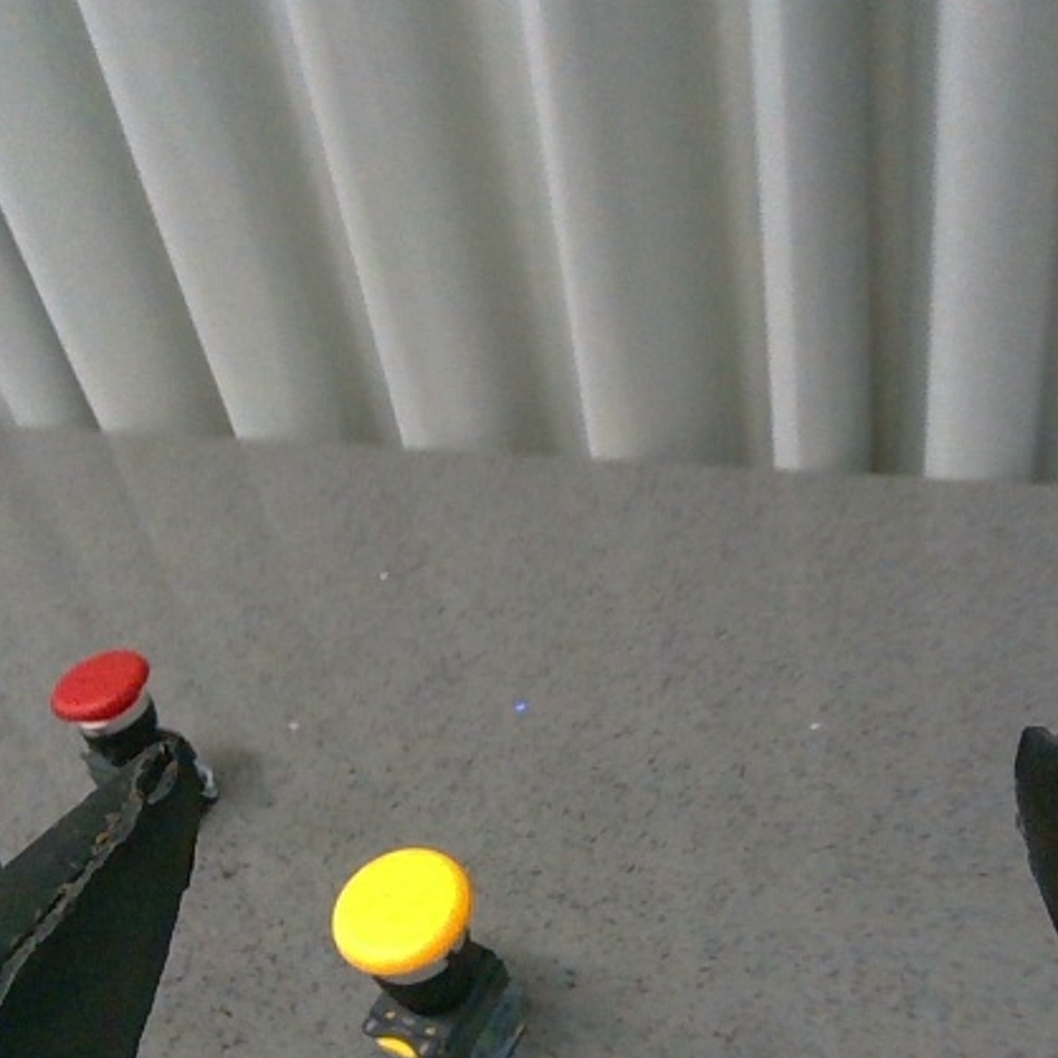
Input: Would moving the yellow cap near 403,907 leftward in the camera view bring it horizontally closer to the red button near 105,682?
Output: yes
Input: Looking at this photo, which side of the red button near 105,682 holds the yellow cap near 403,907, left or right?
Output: right
